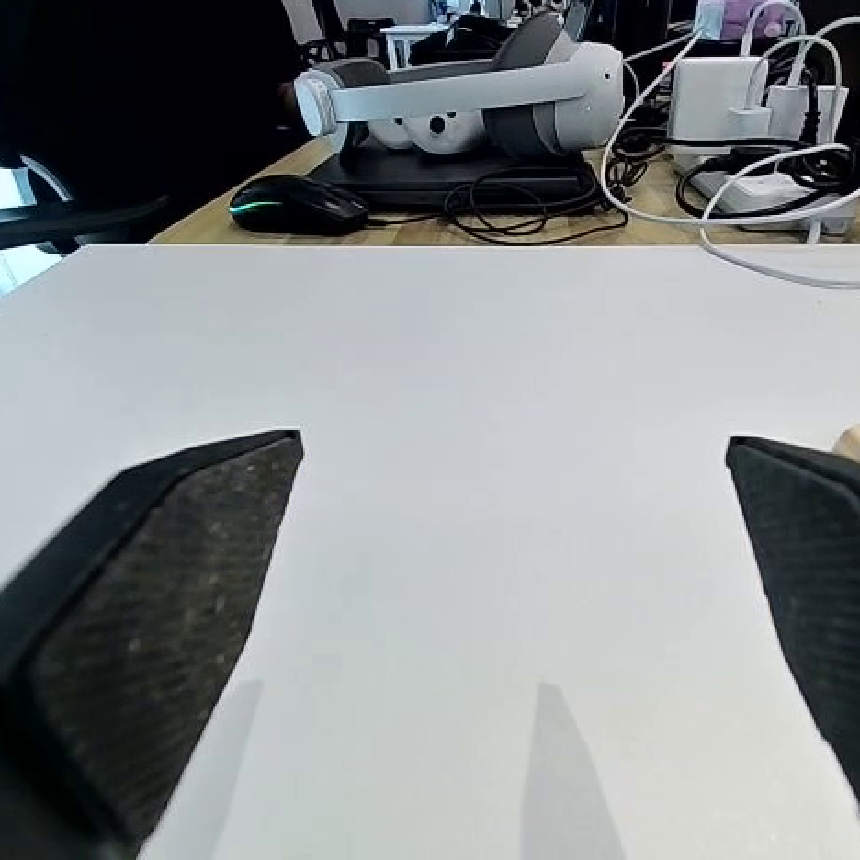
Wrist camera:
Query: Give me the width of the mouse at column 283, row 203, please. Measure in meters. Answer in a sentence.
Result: For the mouse at column 283, row 203, the width is 0.048 meters.
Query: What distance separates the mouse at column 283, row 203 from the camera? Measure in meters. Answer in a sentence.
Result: The distance from the camera to the mouse at column 283, row 203 is 0.463 meters.
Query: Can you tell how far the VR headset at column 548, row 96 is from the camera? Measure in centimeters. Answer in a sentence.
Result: Relative to the camera, the VR headset at column 548, row 96 sits at a depth of 47.8 centimeters.
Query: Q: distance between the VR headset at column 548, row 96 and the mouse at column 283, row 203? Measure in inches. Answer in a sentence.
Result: In the real scene, the VR headset at column 548, row 96 and the mouse at column 283, row 203 are separated by 9.5 inches, point to point.
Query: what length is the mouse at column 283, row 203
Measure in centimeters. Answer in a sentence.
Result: The true length of the mouse at column 283, row 203, not its pixel size, is 11.7 centimeters.
